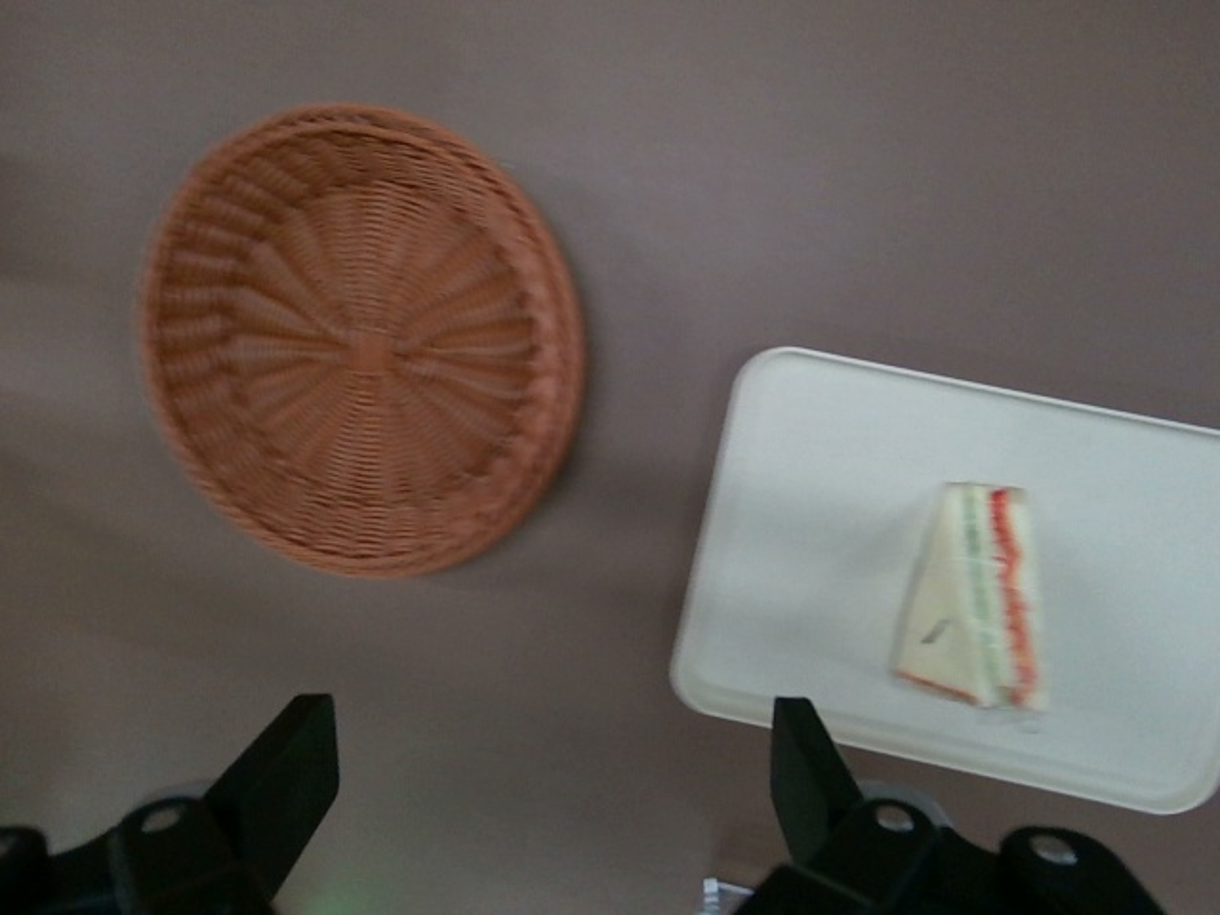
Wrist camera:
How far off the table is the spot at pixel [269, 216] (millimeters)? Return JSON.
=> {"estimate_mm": 19}
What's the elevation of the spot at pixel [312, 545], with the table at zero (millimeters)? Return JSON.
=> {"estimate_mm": 47}
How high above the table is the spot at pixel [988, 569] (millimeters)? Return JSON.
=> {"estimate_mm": 15}
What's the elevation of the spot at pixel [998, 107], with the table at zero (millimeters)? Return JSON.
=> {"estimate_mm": 0}
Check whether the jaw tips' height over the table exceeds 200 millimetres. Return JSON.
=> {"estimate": true}
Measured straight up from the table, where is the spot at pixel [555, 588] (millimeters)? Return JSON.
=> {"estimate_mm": 0}
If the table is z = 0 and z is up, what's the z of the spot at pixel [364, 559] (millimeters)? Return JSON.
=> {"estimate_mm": 48}
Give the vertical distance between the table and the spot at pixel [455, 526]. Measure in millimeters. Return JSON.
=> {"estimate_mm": 38}
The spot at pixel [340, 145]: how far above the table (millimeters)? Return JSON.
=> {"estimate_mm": 44}
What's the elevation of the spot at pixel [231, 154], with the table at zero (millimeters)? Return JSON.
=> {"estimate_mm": 57}
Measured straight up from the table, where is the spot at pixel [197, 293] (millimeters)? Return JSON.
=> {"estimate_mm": 32}
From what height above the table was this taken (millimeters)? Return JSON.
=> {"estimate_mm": 500}
